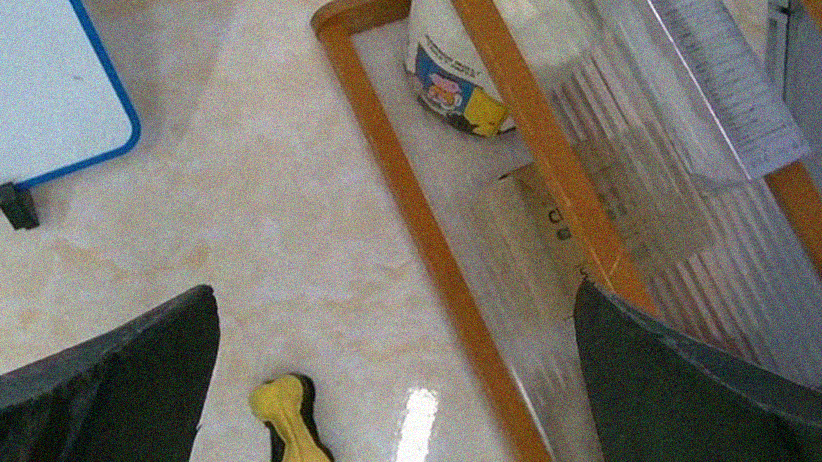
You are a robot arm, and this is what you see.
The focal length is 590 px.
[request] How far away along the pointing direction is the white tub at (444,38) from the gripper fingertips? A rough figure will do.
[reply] 225 mm
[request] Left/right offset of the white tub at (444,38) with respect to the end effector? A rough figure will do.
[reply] right 23 mm
